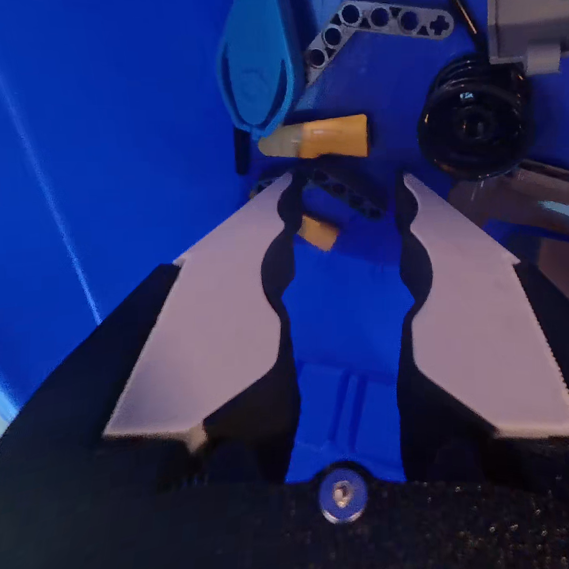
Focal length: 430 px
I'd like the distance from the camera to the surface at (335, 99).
0.132 m.

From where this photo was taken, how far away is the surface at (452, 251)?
0.093 m.

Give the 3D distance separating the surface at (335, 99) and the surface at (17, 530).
0.123 m.

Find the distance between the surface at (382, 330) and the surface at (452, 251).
0.076 m.

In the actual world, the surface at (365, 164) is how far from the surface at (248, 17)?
0.061 m.

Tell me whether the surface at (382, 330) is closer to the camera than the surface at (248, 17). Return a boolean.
False

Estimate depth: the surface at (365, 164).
0.147 m.

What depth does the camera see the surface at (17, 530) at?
0.063 m.

